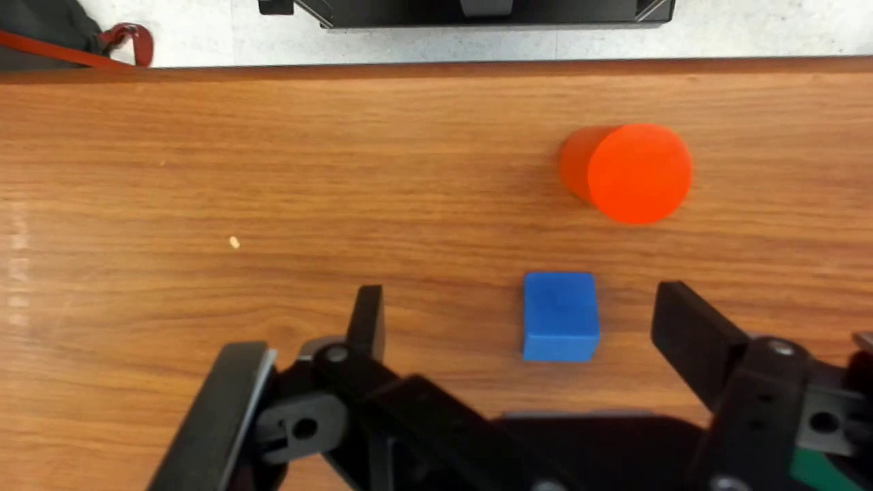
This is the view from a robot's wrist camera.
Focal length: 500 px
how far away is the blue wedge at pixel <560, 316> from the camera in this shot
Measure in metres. The depth is 0.205 metres.
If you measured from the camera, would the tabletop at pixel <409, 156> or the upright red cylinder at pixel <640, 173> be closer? Pretty sure it's the upright red cylinder.
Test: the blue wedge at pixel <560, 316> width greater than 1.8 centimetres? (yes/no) yes
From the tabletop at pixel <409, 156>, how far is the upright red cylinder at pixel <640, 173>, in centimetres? About 10.1 centimetres.
